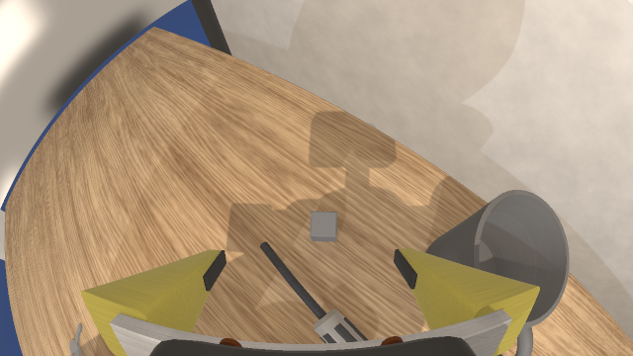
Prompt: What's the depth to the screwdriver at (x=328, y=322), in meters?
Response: The screwdriver at (x=328, y=322) lies at roughly 0.136 m from the camera.

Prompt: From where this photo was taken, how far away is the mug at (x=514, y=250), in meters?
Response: Seen from the camera, the mug at (x=514, y=250) lies at a depth of 0.129 m.

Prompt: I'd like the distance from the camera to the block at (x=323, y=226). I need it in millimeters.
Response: Seen from the camera, the block at (x=323, y=226) lies at a depth of 169 mm.

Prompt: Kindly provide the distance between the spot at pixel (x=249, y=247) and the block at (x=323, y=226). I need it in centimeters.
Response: The spot at pixel (x=249, y=247) and the block at (x=323, y=226) are 6.5 cm apart.

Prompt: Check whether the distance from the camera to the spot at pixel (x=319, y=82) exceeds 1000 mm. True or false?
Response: False

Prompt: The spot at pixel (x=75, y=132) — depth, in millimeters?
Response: From the viewpoint of this photo, the spot at pixel (x=75, y=132) is 301 mm away.

